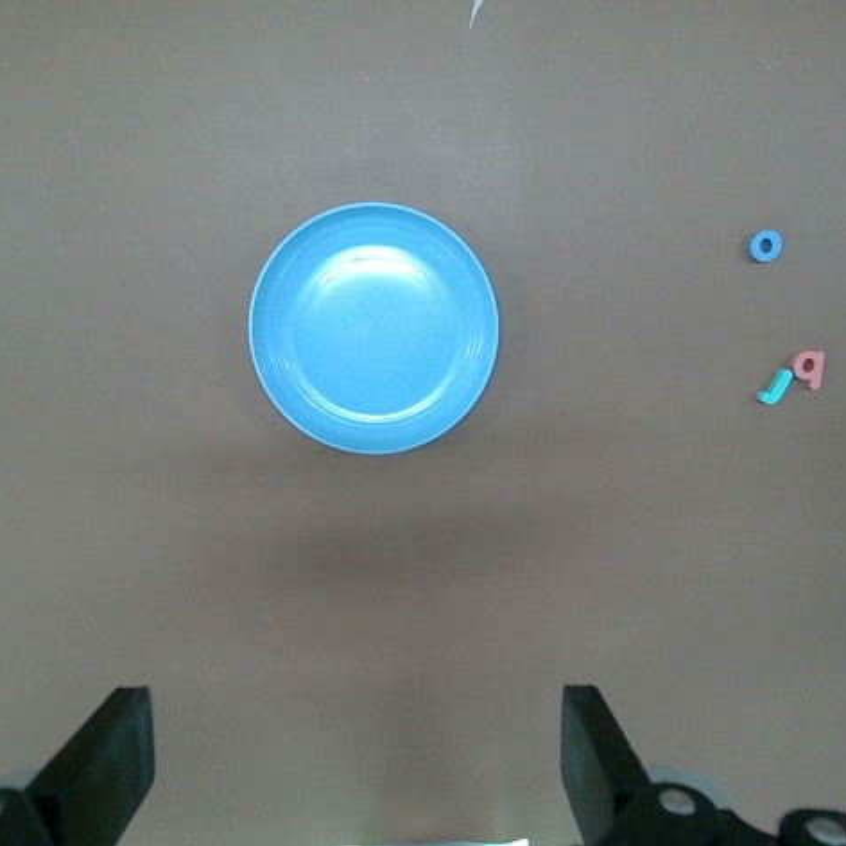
(1) up or down in the picture so the gripper points at the blue plate at (373, 330)
Solution: up
(2) What forward distance along the gripper's axis separates the fingertips from the blue plate at (373, 330)?
Solution: 41.4 centimeters
